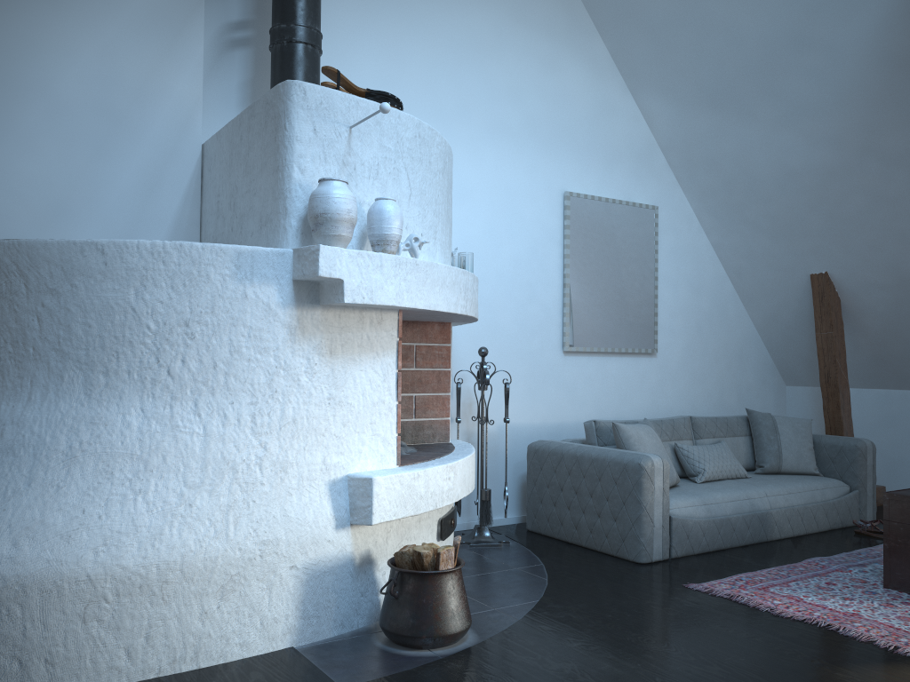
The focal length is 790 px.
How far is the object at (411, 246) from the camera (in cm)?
356.3
